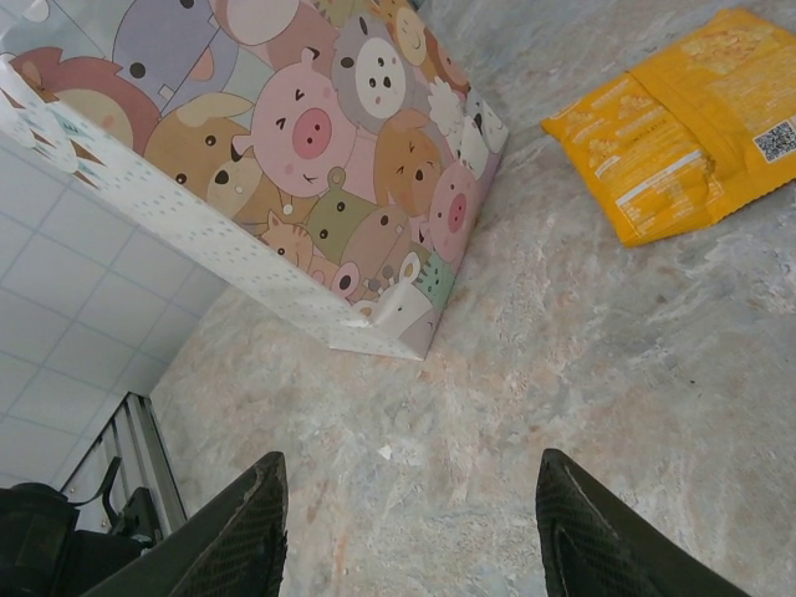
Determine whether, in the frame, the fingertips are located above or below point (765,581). Above
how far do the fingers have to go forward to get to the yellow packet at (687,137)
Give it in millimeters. Approx. 199mm
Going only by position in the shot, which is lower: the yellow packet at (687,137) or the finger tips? The finger tips
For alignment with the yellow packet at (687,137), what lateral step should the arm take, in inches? Right: 5.8in
